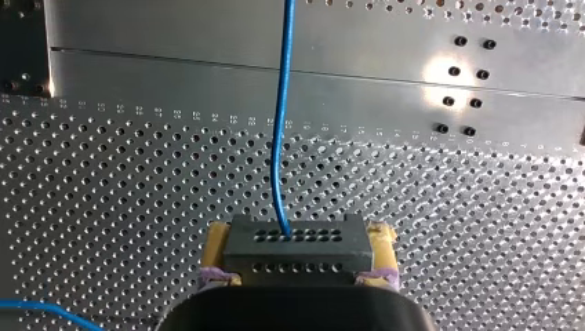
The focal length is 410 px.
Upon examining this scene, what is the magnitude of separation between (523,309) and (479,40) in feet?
1.10

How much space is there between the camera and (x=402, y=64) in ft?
1.40

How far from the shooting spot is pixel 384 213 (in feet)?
1.56

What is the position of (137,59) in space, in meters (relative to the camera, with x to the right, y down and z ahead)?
(-0.158, -0.118, 0.420)

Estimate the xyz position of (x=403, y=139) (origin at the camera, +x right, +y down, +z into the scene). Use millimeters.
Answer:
(119, -40, 451)

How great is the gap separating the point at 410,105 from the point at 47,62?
0.37 meters

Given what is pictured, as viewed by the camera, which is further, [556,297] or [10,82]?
[556,297]

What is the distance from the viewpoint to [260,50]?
41.9cm

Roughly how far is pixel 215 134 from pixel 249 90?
0.194ft

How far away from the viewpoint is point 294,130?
44.5 centimetres

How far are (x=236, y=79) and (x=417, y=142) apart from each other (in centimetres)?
20.5

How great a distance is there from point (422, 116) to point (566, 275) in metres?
0.28

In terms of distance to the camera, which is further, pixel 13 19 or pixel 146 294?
pixel 146 294

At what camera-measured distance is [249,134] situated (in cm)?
44.5

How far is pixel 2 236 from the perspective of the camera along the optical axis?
473mm

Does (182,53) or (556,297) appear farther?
(556,297)

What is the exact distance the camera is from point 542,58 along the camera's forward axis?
0.43 meters

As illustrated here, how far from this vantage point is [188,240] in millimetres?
481

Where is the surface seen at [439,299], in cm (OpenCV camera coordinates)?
(17.9, 15.1, 51.3)

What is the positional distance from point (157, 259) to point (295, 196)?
0.587 feet

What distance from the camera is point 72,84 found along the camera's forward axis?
0.42 metres
